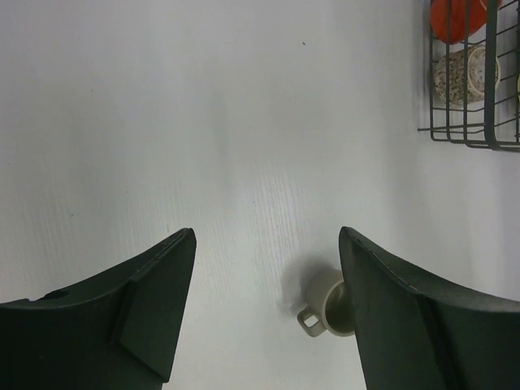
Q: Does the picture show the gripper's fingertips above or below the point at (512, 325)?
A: above
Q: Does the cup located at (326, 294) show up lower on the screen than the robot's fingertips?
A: yes
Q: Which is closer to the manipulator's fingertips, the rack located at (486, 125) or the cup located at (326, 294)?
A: cup
